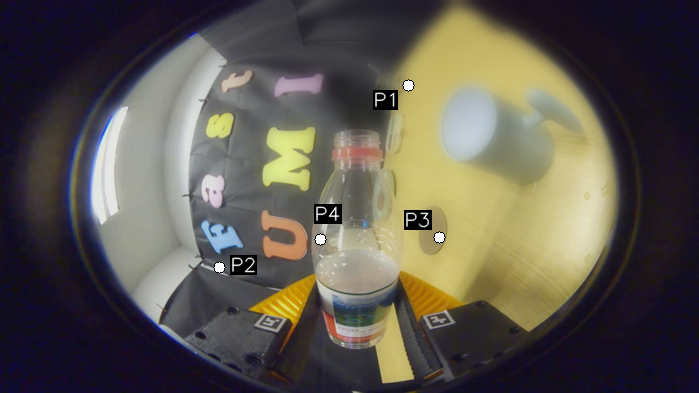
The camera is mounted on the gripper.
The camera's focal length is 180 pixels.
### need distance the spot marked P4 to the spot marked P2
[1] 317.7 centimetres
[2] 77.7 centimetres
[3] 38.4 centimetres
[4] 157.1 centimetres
4

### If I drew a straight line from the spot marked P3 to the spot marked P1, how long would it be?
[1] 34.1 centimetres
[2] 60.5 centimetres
2

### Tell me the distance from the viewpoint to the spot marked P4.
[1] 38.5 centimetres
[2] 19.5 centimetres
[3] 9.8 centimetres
3

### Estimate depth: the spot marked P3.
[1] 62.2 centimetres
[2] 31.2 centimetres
2

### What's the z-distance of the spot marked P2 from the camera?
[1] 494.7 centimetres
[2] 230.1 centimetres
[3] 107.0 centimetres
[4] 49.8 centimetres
3

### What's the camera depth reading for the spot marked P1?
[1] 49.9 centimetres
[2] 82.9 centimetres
1

